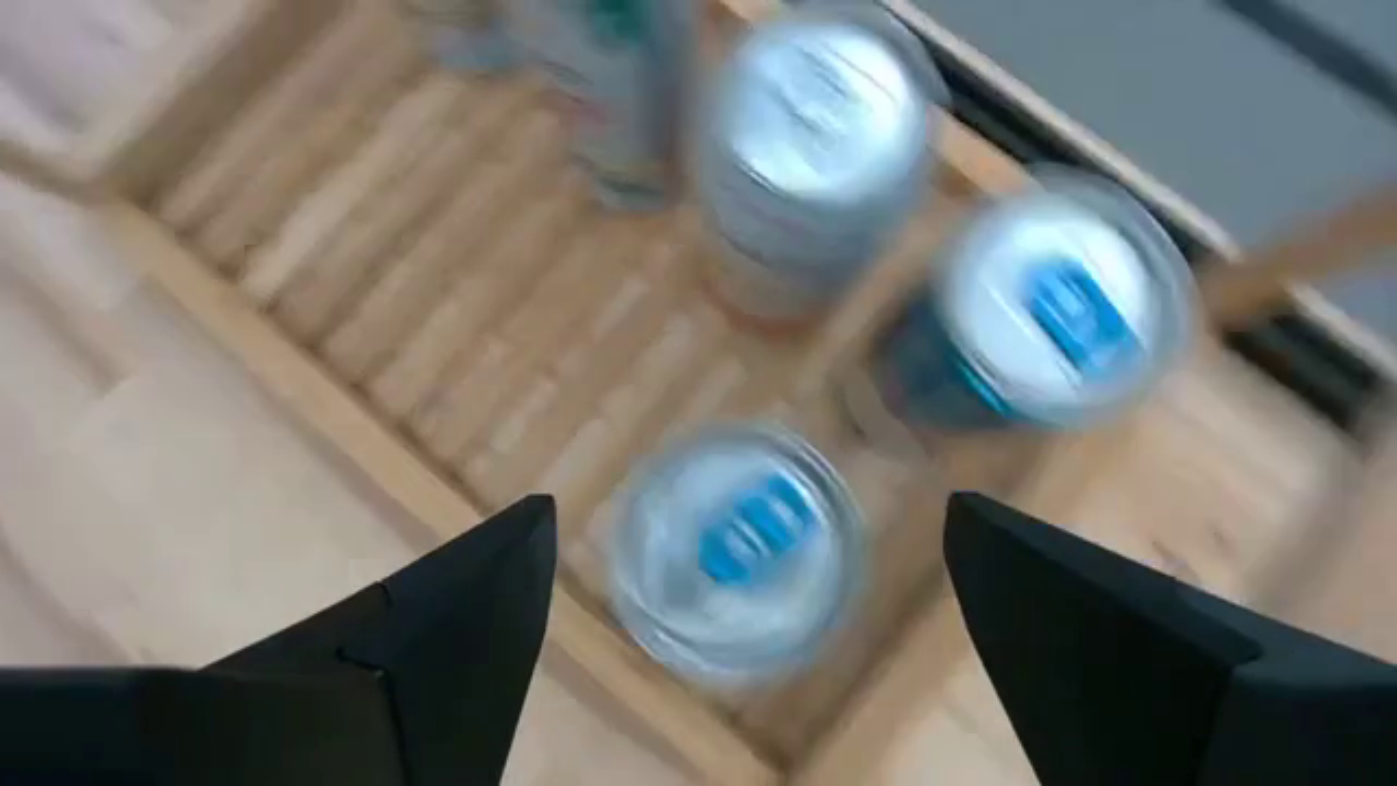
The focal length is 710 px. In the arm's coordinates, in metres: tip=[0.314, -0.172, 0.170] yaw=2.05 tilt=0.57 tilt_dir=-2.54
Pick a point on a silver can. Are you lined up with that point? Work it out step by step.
Silver can: at (813, 175)
Going straight down, the gripper lands at: (758, 524)
Gap right in the picture ≈ 0.014 m
Gap up in the picture ≈ 0.084 m
Picture right, in the arm's axes = (cos(yaw), sin(yaw)) = (cos(2.05), sin(2.05)) = (-0.461, 0.887)
Picture up, in the arm's axes = (-sin(yaw), cos(yaw)) = (-0.887, -0.461)
Move = gap right × picture right + gap up × picture up = 0.014 × (-0.461, 0.887) + 0.084 × (-0.887, -0.461) = (-0.081, -0.026) m
Target = tip + move = (0.314, -0.172) + (-0.081, -0.026) = (0.233, -0.198) m
Length of the move = √((-0.081)² + (-0.026)²) = 0.085 m
Lined up (within 0.02 m)? 0.085 ≥ 0.02, so no
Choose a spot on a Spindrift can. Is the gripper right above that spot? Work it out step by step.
Spindrift can: at (1040, 335)
Going straight down, the gripper lands at: (758, 524)
Gap right in the picture ≈ 0.061 m
Gap up in the picture ≈ 0.041 m
Picture right, in the arm's axes = (cos(yaw), sin(yaw)) = (cos(2.05), sin(2.05)) = (-0.461, 0.887)
Picture up, in the arm's axes = (-sin(yaw), cos(yaw)) = (-0.887, -0.461)
Move = gap right × picture right + gap up × picture up = 0.061 × (-0.461, 0.887) + 0.041 × (-0.887, -0.461) = (-0.064, 0.035) m
Target = tip + move = (0.314, -0.172) + (-0.064, 0.035) = (0.250, -0.137) m
Length of the move = √((-0.064)² + 0.035²) = 0.073 m
Lined up (within 0.02 m)? 0.073 ≥ 0.02, so no
